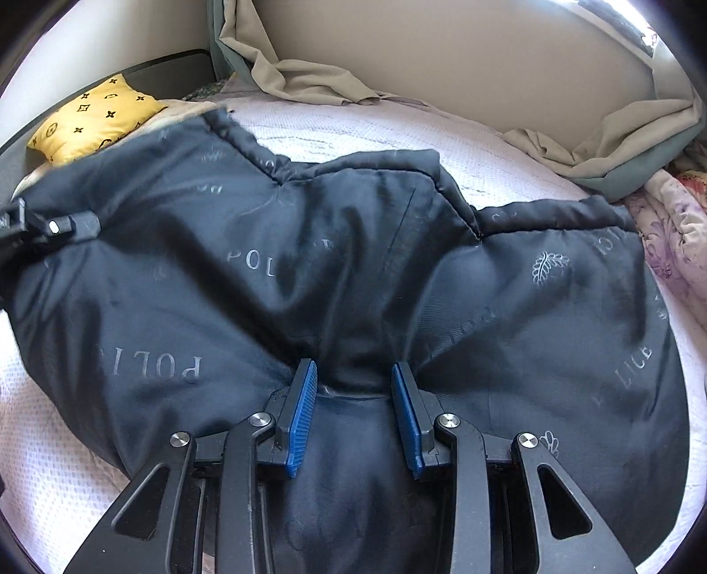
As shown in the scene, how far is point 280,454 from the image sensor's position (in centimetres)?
6.5

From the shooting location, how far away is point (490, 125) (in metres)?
0.59

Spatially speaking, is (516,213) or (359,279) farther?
(516,213)

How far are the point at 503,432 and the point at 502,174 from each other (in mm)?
437

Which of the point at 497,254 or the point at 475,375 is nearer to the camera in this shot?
the point at 475,375

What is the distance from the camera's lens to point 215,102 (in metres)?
0.59

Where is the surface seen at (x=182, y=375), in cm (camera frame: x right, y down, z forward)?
(-6.3, 2.8, 8.7)

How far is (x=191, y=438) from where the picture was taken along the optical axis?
61mm

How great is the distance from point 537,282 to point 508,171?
0.40m

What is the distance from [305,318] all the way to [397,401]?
52mm

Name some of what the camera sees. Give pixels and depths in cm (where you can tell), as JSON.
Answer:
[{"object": "white textured bedspread", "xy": [442, 146], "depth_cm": 41.2}, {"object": "yellow patterned cushion", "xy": [93, 119]}, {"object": "large dark navy padded jacket", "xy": [221, 274], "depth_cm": 10.9}]

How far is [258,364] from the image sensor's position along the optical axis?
0.11 m

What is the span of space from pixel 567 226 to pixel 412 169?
116mm

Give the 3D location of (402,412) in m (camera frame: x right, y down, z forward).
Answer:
(0.018, 0.039, 0.088)

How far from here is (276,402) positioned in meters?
0.09

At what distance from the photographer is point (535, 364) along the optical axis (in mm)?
97

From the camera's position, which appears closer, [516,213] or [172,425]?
[172,425]

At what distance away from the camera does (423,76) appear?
22.05 inches
